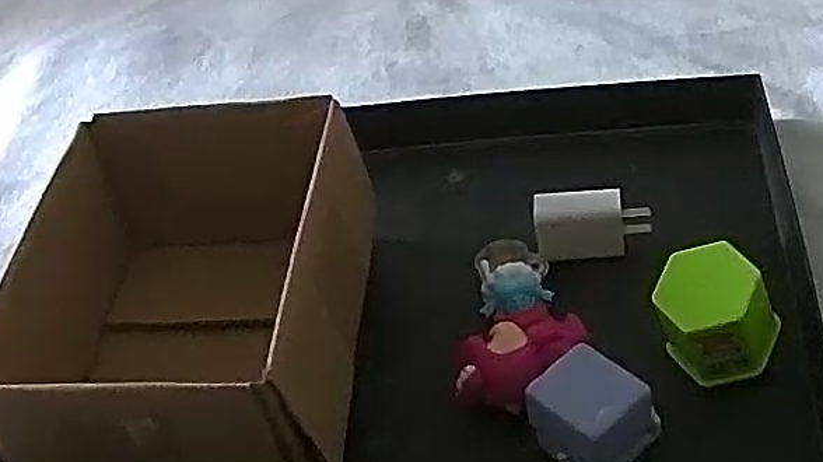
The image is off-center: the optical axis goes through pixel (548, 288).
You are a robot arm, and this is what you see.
**Where is the white charger located with respect to the camera? Answer as x, y, z in mm, with axes x right, y up, z forward.**
[16, 5, 530]

